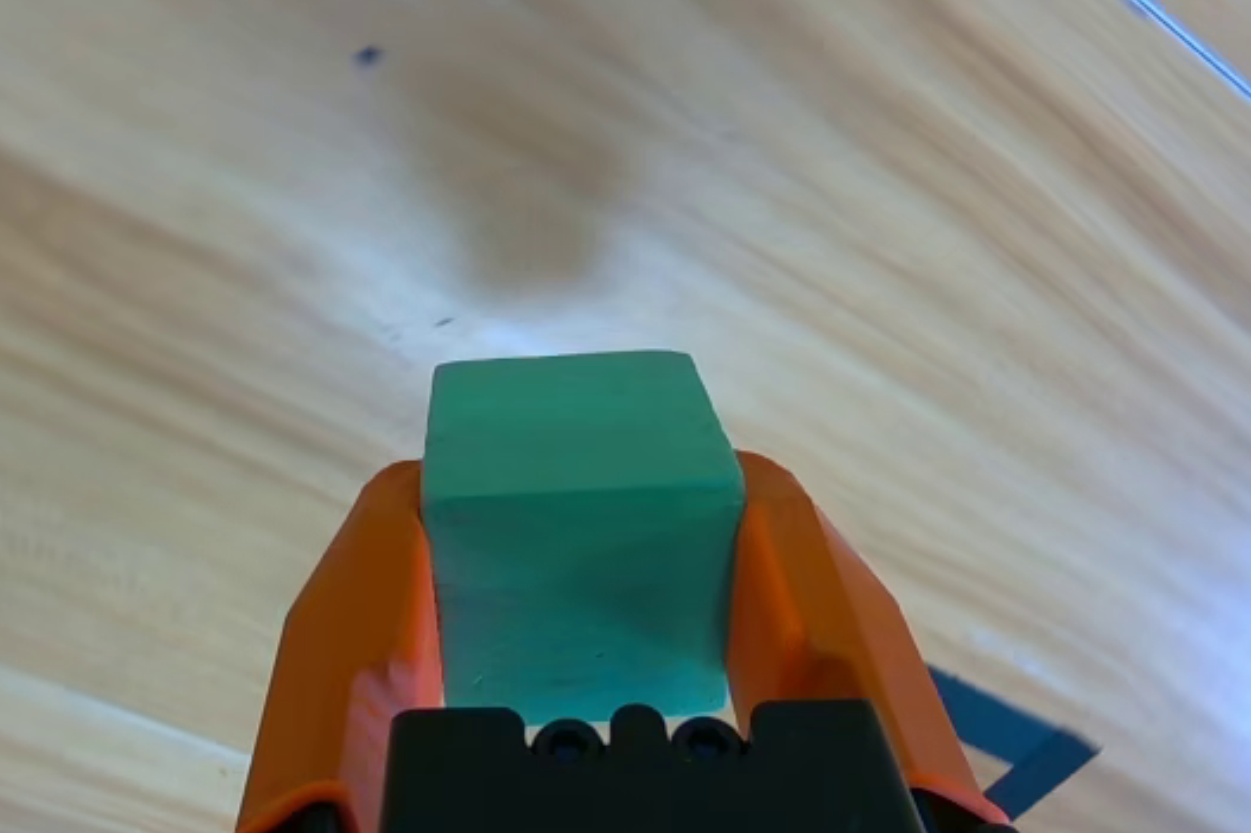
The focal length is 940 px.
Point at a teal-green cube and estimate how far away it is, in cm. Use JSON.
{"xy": [580, 501], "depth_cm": 12.0}
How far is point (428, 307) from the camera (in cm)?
21.3
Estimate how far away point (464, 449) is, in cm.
12.9
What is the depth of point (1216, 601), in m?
0.265
